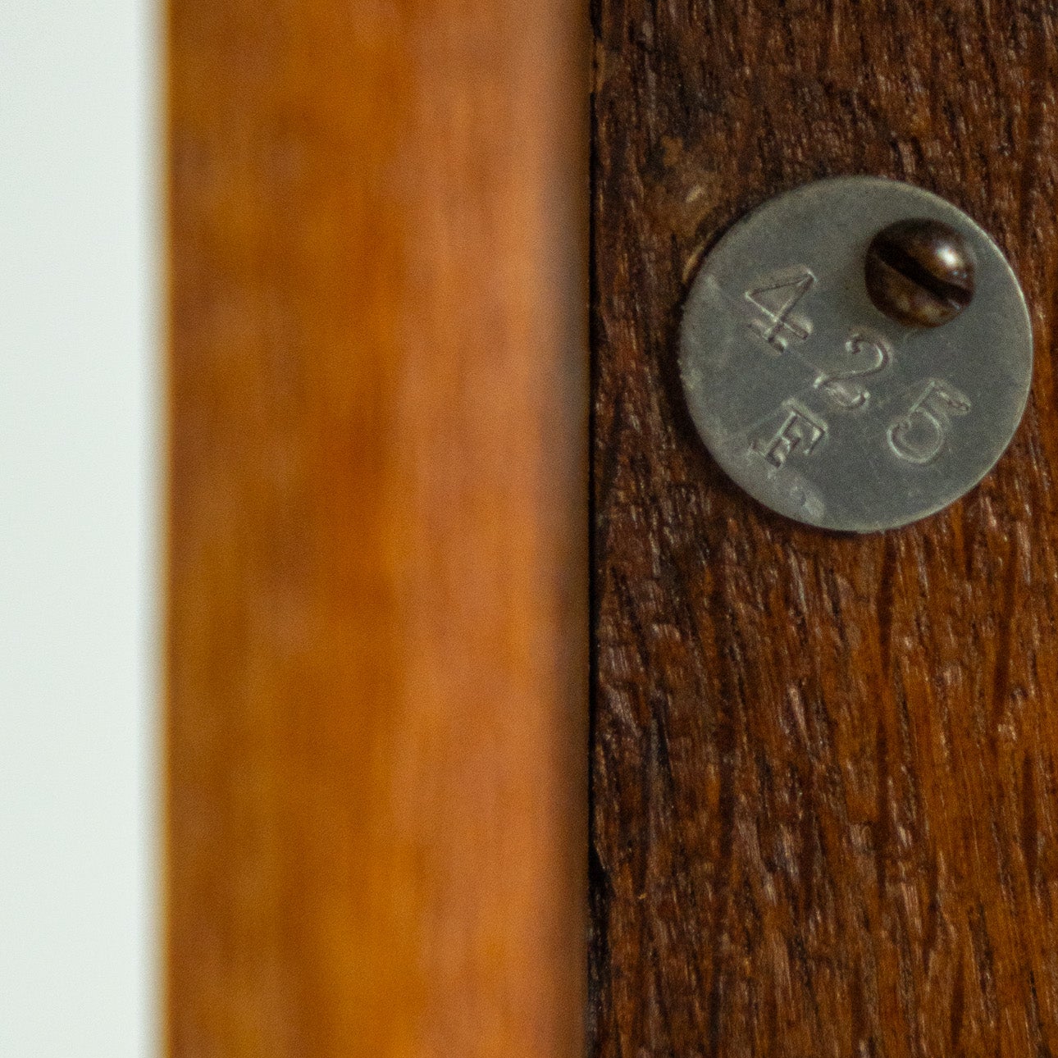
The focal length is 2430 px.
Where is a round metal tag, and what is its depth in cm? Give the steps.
Pixel: (850, 363)
Endpoints: (709, 256), (988, 467)
Apparent size = sqrt((988 - 709)^2 + (467 - 256)^2) = 350 px
Real size: about 2.0 cm
Distance from the camera = focal length * real size / apparent size = 2430 * 2.0 / 350 = 13.9 cm
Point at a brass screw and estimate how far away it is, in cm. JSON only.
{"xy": [919, 272], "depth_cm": 13.5}
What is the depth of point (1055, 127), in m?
0.138
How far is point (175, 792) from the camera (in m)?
0.111
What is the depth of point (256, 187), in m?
0.112
